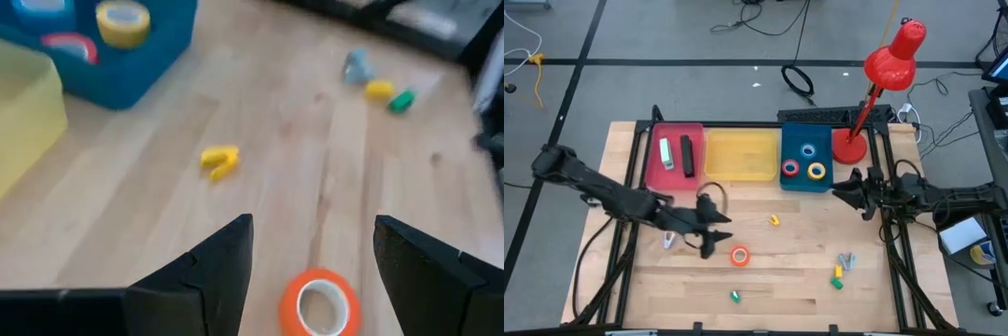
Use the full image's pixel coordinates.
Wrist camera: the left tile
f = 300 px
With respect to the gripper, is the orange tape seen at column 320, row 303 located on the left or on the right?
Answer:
Right.
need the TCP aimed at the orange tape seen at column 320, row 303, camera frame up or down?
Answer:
Down.
